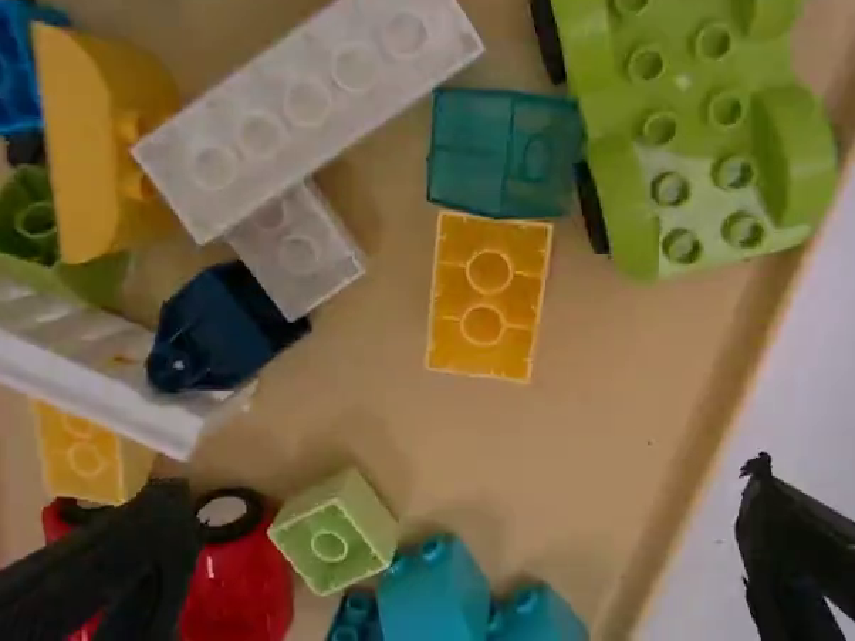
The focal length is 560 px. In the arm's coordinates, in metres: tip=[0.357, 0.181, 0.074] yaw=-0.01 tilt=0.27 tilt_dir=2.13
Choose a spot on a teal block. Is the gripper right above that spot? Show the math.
Teal block: pixel (506, 149)
Going straight down, the gripper lands at: (505, 363)
Offset right in the image ≈ -0.001 m
Offset up in the image ≈ 0.061 m
Image right, in the arm's axes = (cos(yaw), sin(yaw)) = (cos(-0.01), sin(-0.01)) = (1.000, -0.010)
Image up, in the arm's axes = (-sin(yaw), cos(yaw)) = (0.010, 1.000)
Move = offset right * image right + offset up * image up = -0.001 * (1.000, -0.010) + 0.061 * (0.010, 1.000) = (0.000, 0.061) m
Target = tip + move = (0.357, 0.181) + (0.000, 0.061) = (0.357, 0.242) m
Length of the move = sqrt(0.000^2 + 0.061^2) = 0.061 m
Lined up (within 0.02 m)? 0.061 >= 0.02, so no
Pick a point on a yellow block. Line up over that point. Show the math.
Yellow block: pixel (490, 270)
Going straight down, the gripper lands at: (505, 363)
Offset right in the image ≈ -0.004 m
Offset up in the image ≈ 0.028 m
Image right, in the arm's axes = (cos(yaw), sin(yaw)) = (cos(-0.01), sin(-0.01)) = (1.000, -0.010)
Image up, in the arm's axes = (-sin(yaw), cos(yaw)) = (0.010, 1.000)
Move = offset right * image right + offset up * image up = -0.004 * (1.000, -0.010) + 0.028 * (0.010, 1.000) = (-0.004, 0.028) m
Target = tip + move = (0.357, 0.181) + (-0.004, 0.028) = (0.353, 0.209) m
Length of the move = sqrt((-0.004)^2 + 0.028^2) = 0.028 m
Lined up to begin with (within 0.02 m)? 0.028 >= 0.02, so no
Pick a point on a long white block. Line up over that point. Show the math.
Long white block: pixel (374, 51)
Going straight down, the gripper lands at: (505, 363)
Offset right in the image ≈ -0.035 m
Offset up in the image ≈ 0.088 m
Image right, in the arm's axes = (cos(yaw), sin(yaw)) = (cos(-0.01), sin(-0.01)) = (1.000, -0.010)
Image up, in the arm's axes = (-sin(yaw), cos(yaw)) = (0.010, 1.000)
Move = offset right * image right + offset up * image up = -0.035 * (1.000, -0.010) + 0.088 * (0.010, 1.000) = (-0.034, 0.088) m
Target = tip + move = (0.357, 0.181) + (-0.034, 0.088) = (0.323, 0.269) m
Length of the move = sqrt((-0.034)^2 + 0.088^2) = 0.094 m
Lined up to begin with (within 0.02 m)? 0.094 >= 0.02, so no
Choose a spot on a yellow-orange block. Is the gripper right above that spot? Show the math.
Yellow-orange block: pixel (90, 464)
Going straight down, the gripper lands at: (505, 363)
Offset right in the image ≈ -0.149 m
Offset up in the image ≈ -0.044 m
Image right, in the arm's axes = (cos(yaw), sin(yaw)) = (cos(-0.01), sin(-0.01)) = (1.000, -0.010)
Image up, in the arm's axes = (-sin(yaw), cos(yaw)) = (0.010, 1.000)
Move = offset right * image right + offset up * image up = -0.149 * (1.000, -0.010) + (-0.044) * (0.010, 1.000) = (-0.149, -0.043) m
Target = tip + move = (0.357, 0.181) + (-0.149, -0.043) = (0.208, 0.138) m
Length of the move = sqrt((-0.149)^2 + (-0.043)^2) = 0.155 m
Lined up (within 0.02 m)? 0.155 >= 0.02, so no
